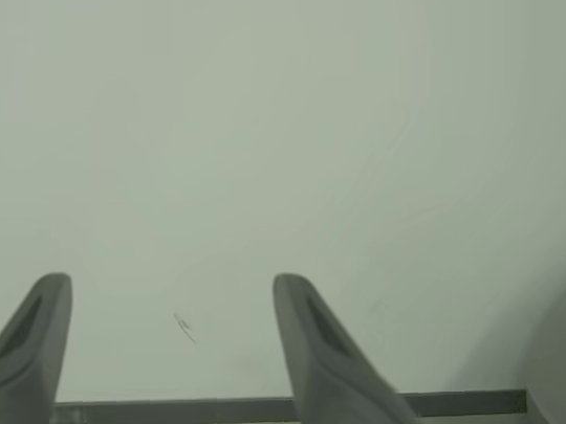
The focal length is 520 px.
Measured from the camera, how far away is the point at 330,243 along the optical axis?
0.608 meters

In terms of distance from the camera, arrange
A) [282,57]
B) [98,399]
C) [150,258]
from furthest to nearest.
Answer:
[98,399] > [150,258] > [282,57]

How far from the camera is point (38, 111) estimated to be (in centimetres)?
47.3

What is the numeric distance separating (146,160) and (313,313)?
45.4cm

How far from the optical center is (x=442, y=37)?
1.720 feet

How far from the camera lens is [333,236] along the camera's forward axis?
60.5 cm

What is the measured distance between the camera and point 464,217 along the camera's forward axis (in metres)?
0.625

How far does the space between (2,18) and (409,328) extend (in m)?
0.588

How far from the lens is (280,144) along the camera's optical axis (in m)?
0.541

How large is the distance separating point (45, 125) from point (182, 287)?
9.60 inches

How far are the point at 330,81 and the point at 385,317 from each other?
0.314m

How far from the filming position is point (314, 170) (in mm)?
563

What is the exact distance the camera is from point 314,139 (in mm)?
547

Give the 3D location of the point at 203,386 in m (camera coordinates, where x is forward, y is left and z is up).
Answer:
(0.677, 0.104, -0.235)

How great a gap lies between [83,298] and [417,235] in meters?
0.397

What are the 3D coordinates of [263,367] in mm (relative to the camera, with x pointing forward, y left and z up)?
(681, 25, -206)

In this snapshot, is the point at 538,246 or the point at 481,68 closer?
the point at 481,68

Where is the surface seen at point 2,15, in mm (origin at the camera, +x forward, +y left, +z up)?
(428, 252, 181)

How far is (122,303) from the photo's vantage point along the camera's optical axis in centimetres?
59.3

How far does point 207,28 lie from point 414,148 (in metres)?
0.251

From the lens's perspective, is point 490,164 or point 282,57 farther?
point 490,164

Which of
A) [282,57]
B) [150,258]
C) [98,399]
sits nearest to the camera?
[282,57]

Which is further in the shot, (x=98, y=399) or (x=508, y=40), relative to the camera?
(x=98, y=399)
